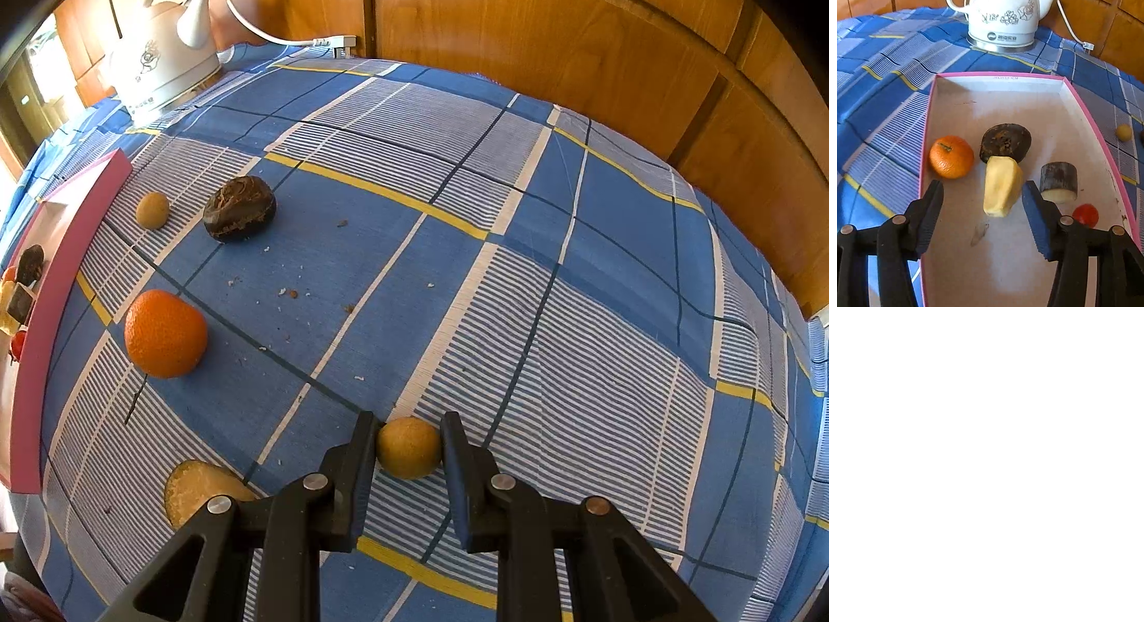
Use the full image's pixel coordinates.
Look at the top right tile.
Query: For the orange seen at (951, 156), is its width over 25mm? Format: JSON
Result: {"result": true}
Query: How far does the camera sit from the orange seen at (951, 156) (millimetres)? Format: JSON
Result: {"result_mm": 149}
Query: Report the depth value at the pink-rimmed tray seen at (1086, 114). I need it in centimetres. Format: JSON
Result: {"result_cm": 20.4}
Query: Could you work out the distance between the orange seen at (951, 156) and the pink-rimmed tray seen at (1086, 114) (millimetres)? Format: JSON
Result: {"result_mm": 170}
